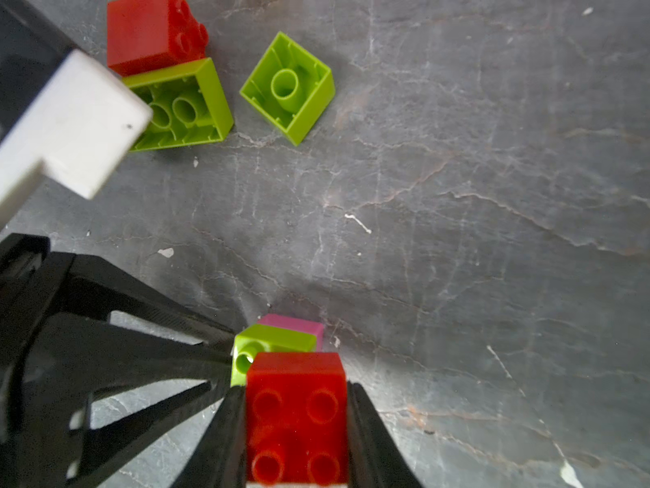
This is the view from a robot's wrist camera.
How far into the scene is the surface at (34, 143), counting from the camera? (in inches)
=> about 2.3 in
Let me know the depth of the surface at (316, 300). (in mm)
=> about 144 mm
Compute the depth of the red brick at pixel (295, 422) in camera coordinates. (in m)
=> about 0.081 m
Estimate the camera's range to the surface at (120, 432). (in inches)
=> about 4.0 in
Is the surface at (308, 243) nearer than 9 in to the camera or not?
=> yep
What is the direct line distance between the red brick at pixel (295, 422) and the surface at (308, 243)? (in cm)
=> about 8.1 cm
